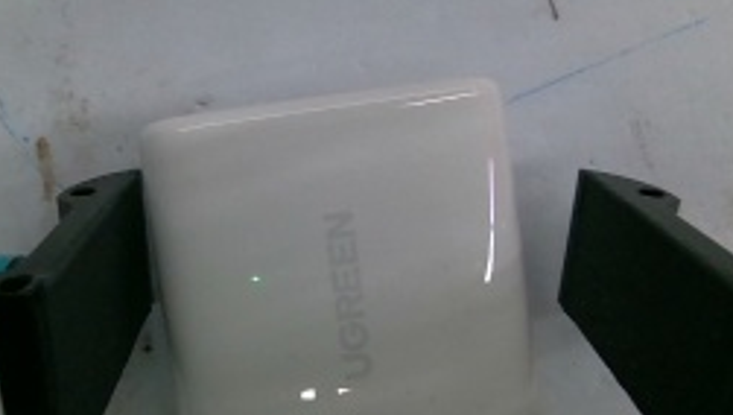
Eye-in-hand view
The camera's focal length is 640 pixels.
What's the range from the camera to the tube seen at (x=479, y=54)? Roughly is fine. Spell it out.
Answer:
no tube in view
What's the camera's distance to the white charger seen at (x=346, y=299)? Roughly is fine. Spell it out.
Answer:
three inches
